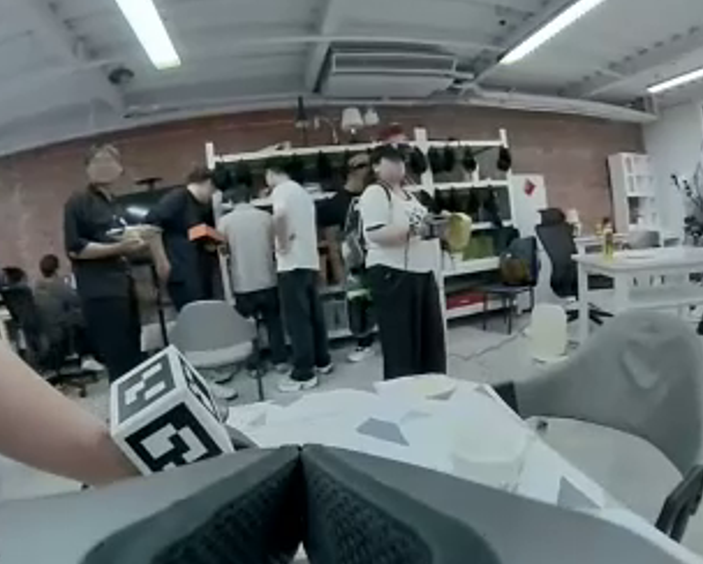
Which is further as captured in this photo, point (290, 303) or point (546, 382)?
point (290, 303)

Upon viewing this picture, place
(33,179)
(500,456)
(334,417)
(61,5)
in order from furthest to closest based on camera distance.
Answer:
(33,179)
(61,5)
(334,417)
(500,456)

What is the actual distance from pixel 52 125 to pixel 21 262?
158.3 centimetres

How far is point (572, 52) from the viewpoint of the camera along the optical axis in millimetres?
3292

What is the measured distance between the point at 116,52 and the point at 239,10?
1181 millimetres

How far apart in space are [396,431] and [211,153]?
289.6cm

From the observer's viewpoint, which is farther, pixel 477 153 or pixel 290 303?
pixel 477 153

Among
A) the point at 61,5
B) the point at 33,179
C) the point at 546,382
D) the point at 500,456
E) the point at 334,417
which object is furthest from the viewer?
the point at 33,179

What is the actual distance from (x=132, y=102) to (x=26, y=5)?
185.4cm

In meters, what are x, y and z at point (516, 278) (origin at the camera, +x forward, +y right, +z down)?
(3.314, 1.616, -0.030)

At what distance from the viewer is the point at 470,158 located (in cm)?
341.0

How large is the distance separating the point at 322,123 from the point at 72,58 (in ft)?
7.62

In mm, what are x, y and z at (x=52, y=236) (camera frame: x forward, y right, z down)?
(2962, -3225, -486)

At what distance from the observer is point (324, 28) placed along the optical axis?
2447mm

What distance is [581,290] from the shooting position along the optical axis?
193.6 centimetres

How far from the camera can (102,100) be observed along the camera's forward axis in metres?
2.94

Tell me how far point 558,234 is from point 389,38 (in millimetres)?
2371

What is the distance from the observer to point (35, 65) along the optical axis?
2.02 metres

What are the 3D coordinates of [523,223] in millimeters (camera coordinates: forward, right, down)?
(3589, 1850, -618)

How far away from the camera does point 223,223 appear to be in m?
2.51

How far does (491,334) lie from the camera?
3251 millimetres

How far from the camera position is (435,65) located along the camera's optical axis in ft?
10.45

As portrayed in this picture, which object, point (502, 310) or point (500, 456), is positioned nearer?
point (500, 456)
